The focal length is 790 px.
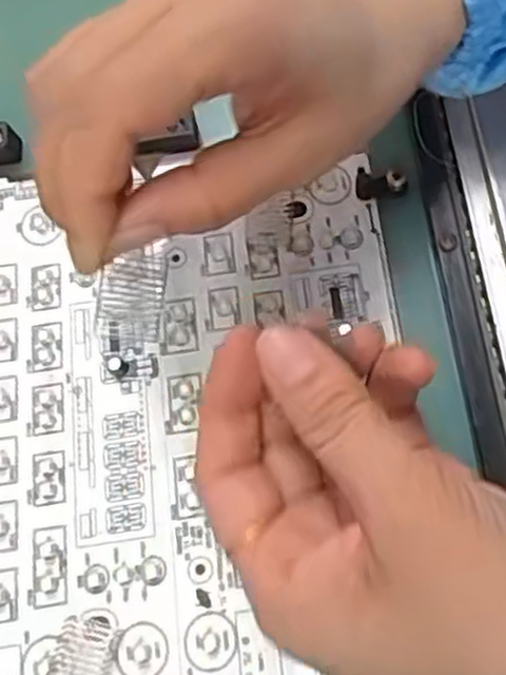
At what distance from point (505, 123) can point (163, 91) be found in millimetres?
163

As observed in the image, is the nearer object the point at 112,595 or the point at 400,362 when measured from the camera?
the point at 400,362

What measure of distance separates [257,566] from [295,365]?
0.052 meters

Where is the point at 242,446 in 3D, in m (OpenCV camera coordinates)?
(-0.002, 0.029, 0.227)

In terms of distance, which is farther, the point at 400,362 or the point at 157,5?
the point at 400,362

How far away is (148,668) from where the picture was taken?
277 mm

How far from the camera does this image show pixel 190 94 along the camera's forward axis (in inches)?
7.42

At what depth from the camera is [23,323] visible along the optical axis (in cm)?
30.8

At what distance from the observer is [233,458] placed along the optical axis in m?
0.225

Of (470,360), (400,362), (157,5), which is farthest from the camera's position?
(470,360)

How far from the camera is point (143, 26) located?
192 millimetres

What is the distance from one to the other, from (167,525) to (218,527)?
0.070 metres

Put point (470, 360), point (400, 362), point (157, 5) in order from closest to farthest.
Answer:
point (157, 5) → point (400, 362) → point (470, 360)

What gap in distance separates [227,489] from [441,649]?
2.66 inches

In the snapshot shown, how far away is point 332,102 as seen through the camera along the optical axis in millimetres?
209

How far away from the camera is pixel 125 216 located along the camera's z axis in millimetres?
209

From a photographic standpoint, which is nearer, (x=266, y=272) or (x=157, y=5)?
(x=157, y=5)

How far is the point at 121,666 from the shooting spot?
27.8 centimetres

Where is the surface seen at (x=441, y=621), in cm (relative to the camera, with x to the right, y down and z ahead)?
(4.2, 6.2, 18.4)

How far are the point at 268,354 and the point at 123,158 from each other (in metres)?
0.061

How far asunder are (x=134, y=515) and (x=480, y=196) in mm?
171

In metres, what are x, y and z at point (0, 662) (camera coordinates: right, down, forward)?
(-0.080, 0.102, 0.284)

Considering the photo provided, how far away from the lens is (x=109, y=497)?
0.291 metres
